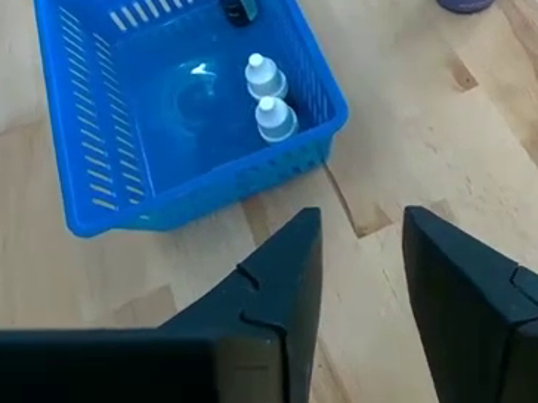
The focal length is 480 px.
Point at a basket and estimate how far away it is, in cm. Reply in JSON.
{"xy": [163, 152], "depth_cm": 24.9}
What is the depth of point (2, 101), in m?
0.28
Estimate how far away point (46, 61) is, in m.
0.21
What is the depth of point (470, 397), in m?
0.07
